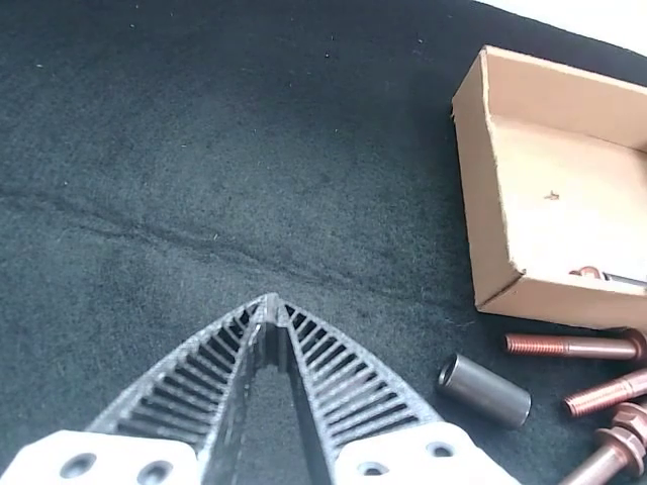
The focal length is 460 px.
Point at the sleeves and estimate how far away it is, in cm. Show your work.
Location: (484, 389)
Endpoints: (475, 410), (495, 374)
Size in the image = √((495 − 475)² + (410 − 374)²) = 41 px
Actual size ≈ 1.5 cm
Depth = focal length × actual size / size in the image = 460 × 1.5 / 41 = 16.8 cm
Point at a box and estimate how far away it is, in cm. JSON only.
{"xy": [551, 202], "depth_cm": 25.2}
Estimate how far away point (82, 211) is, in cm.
18.2
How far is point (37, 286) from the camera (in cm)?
16.4
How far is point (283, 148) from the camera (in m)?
0.225
